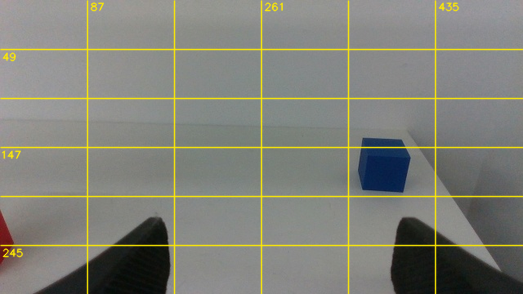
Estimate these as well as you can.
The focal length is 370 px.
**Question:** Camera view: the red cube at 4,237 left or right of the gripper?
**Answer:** Left

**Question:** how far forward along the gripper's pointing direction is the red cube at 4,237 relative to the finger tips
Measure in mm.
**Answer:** 202mm

